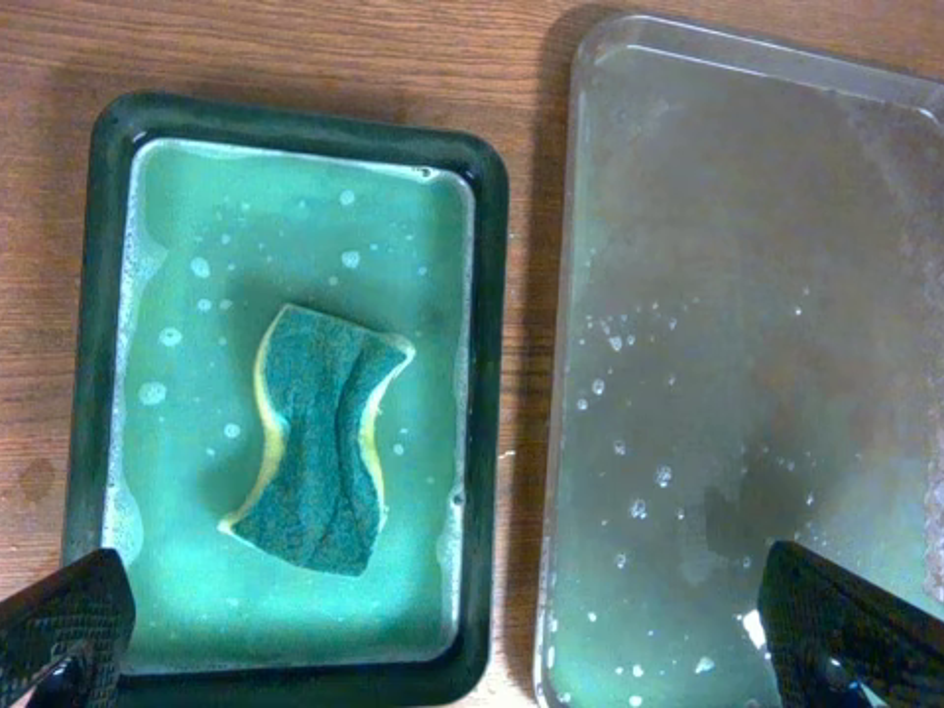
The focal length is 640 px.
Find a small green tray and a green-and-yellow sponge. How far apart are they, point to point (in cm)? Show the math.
Small green tray: pixel (484, 394), depth ≈ 33.0 cm
Green-and-yellow sponge: pixel (319, 439), depth ≈ 30.5 cm
Gap in the image plane ≈ 8.2 cm
Depth gap = 33.0 − 30.5 = 2.5 cm
Total distance = √(gap in the image plane² + depth gap²) = √(8.2² + 2.5²) = 8.6 cm
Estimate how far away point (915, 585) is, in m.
0.41
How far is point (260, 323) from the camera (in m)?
0.32
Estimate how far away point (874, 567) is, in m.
0.40
